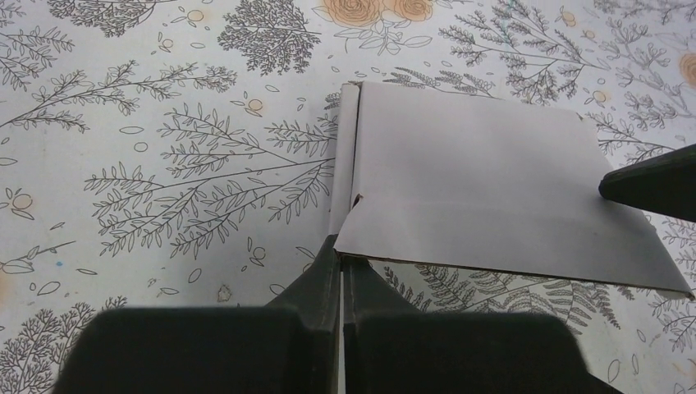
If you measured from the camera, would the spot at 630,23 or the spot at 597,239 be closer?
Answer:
The spot at 597,239.
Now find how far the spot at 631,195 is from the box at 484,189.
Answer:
~5.2 cm.
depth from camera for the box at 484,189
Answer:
~13.1 cm.
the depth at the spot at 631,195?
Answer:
~12.6 cm.
